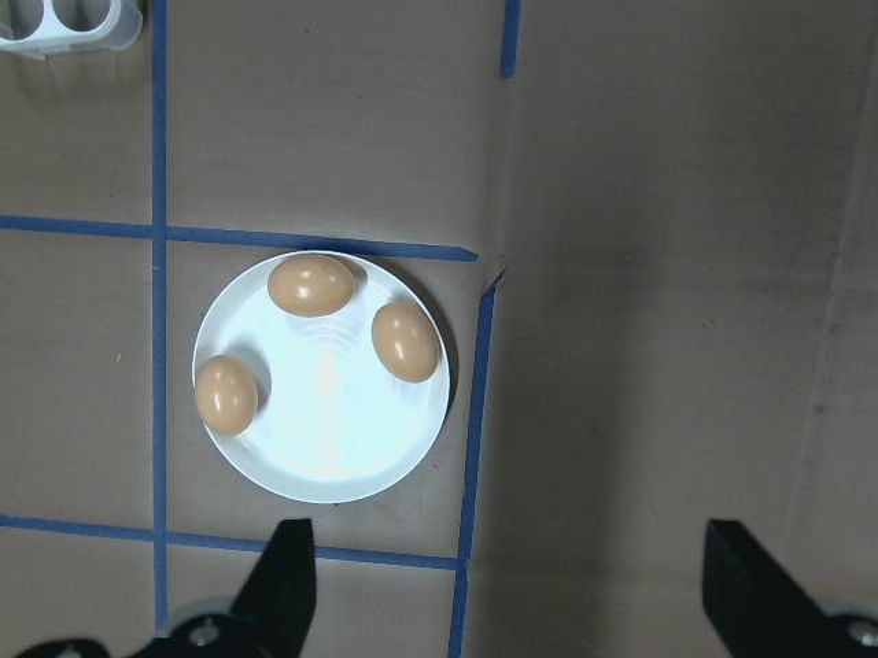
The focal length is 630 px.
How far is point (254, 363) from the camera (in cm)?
46.1
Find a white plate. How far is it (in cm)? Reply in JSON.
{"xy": [339, 428], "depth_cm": 46.8}
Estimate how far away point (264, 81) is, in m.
0.43
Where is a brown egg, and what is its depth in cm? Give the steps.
Pixel: (227, 398)
Edges: (226, 355), (226, 433)
Size in the image = 433 - 355 = 78 px
Real size ~ 5.5 cm
Distance = focal length * real size / size in the image = 630 * 5.5 / 78 = 44.4 cm
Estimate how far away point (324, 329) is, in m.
0.46
